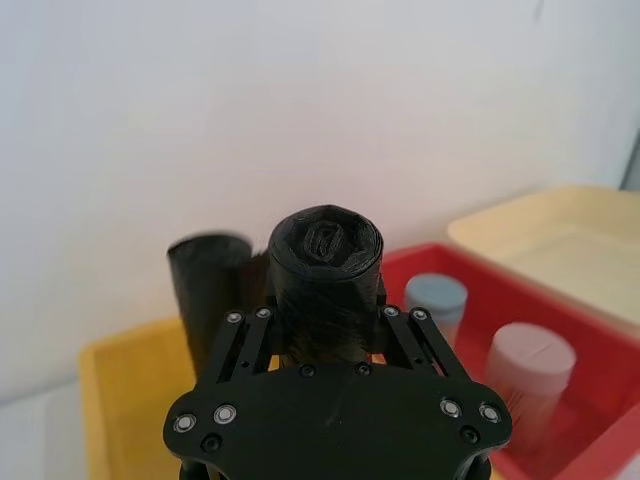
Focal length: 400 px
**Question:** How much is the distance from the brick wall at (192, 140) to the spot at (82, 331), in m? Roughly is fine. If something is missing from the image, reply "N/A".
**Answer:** N/A

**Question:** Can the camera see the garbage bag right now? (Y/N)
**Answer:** Y

